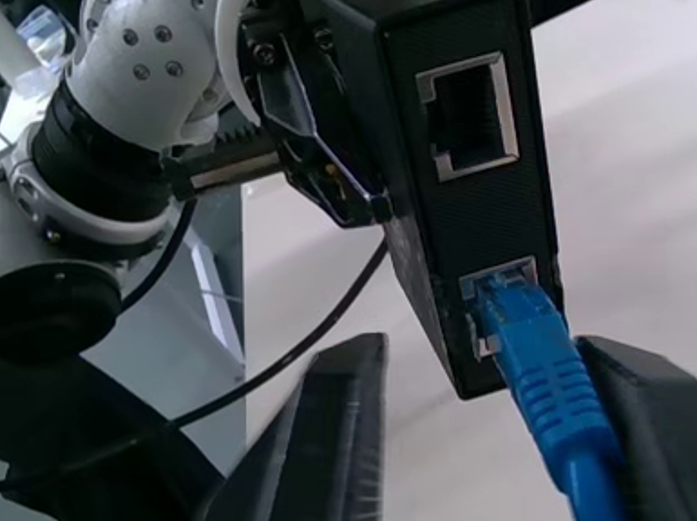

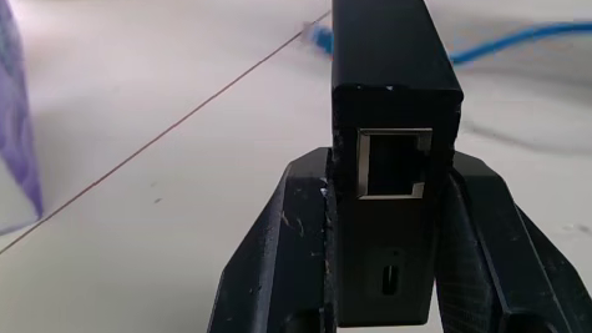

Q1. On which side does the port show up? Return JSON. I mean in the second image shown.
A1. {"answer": "right"}

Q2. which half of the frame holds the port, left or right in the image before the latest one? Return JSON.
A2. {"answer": "right"}

